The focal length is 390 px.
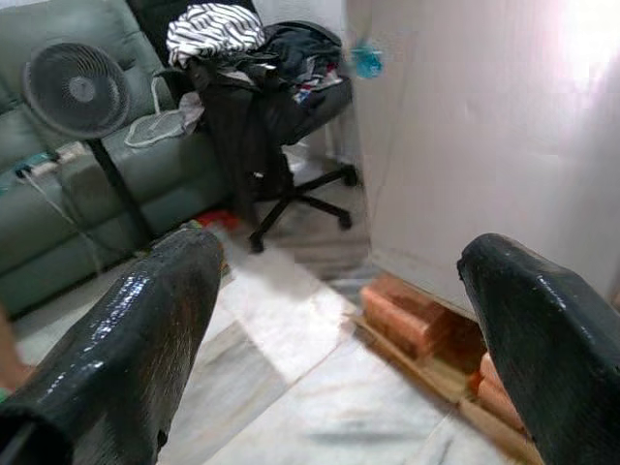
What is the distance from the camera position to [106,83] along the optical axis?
1.07m

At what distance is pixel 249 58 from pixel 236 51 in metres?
0.05

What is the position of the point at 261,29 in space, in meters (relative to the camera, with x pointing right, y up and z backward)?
(-0.158, 0.630, -1.235)

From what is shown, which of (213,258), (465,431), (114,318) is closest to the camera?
(114,318)

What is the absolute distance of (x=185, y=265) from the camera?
0.08m

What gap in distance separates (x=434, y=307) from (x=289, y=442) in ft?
1.44

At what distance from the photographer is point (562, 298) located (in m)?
0.07

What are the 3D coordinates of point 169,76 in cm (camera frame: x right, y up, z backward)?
(-43.2, 46.5, -118.9)

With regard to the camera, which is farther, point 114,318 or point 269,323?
point 269,323

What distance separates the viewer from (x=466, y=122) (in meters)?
0.59

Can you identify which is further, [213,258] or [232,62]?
[232,62]

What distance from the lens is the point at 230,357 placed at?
3.502 ft

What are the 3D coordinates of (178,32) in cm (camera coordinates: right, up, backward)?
(-37.8, 56.2, -111.7)

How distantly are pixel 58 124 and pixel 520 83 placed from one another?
1.04 metres

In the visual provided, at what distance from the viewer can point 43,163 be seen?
1314mm

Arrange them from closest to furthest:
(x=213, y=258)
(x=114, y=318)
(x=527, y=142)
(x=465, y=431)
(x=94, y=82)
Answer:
1. (x=114, y=318)
2. (x=213, y=258)
3. (x=527, y=142)
4. (x=465, y=431)
5. (x=94, y=82)

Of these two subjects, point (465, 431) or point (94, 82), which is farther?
point (94, 82)

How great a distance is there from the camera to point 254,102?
1.07m

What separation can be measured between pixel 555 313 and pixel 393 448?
867mm

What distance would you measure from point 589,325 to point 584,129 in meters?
0.52

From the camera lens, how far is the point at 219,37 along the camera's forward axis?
1.12 metres

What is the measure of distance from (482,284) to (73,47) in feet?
4.01

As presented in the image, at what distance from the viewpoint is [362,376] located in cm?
94.0
